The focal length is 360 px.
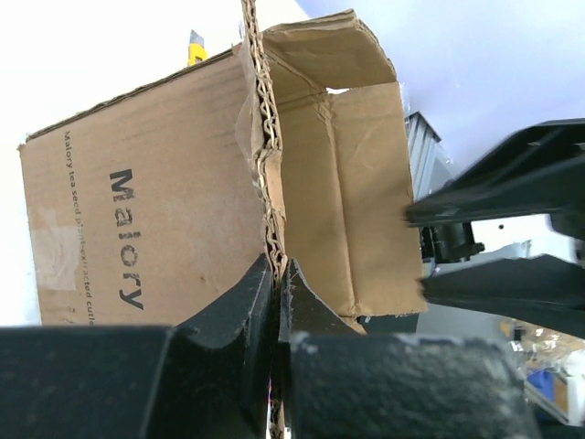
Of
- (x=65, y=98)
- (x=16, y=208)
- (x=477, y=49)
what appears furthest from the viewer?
(x=477, y=49)

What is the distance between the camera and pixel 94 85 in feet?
1.212

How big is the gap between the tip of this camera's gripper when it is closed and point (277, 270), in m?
0.024

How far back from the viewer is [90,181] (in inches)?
8.72

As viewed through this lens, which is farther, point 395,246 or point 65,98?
point 65,98

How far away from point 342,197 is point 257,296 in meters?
0.177

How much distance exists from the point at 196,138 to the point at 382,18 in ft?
1.913

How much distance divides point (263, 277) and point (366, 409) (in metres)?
0.086

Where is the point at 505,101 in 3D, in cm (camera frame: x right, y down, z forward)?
(40.2, -22.9, 66.6)

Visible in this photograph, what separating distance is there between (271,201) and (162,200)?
0.079 meters

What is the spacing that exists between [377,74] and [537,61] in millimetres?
519

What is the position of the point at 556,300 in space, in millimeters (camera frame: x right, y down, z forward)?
(120, 35, 160)

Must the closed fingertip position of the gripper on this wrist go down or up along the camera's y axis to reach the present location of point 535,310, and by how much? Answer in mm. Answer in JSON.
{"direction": "down", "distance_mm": 23}

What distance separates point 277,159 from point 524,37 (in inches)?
24.82

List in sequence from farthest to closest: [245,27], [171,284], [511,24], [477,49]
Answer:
[477,49]
[511,24]
[171,284]
[245,27]

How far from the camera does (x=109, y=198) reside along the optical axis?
212 millimetres

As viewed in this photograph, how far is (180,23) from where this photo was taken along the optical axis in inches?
17.64

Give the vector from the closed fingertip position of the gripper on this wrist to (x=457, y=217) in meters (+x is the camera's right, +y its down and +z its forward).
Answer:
(0.083, -0.020, 0.017)

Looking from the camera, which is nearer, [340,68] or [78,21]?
[340,68]

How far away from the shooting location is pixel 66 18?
0.365m

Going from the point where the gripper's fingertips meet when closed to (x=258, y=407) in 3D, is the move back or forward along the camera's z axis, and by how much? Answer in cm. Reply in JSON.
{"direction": "back", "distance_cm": 7.4}

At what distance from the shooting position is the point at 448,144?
0.797 metres

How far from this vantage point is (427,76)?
682 millimetres

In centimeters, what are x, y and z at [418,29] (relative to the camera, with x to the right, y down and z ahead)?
(22.1, -33.5, 61.6)

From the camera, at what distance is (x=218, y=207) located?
6.64 inches

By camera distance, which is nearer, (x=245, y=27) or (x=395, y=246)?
(x=245, y=27)

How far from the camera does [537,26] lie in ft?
1.802
